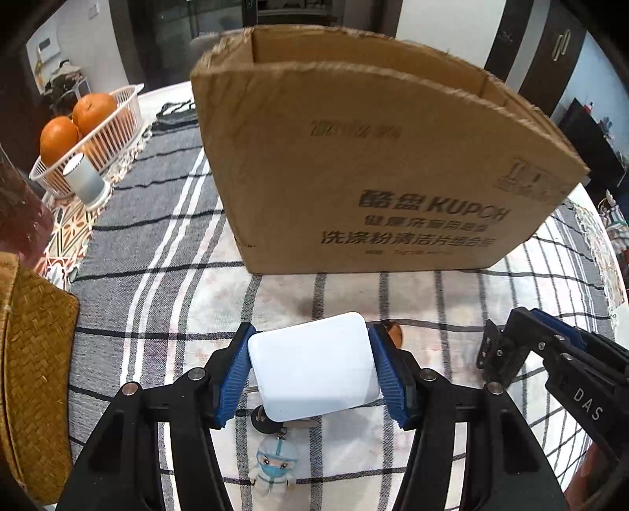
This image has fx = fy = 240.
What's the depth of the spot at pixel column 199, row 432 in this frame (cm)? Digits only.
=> 5.0
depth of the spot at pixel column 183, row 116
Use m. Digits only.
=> 0.303
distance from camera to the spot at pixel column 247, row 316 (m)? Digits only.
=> 0.173
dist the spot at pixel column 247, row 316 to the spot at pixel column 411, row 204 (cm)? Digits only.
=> 13.5
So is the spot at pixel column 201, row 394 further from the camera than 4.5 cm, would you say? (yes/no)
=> yes
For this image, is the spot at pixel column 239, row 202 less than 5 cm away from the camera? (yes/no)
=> no
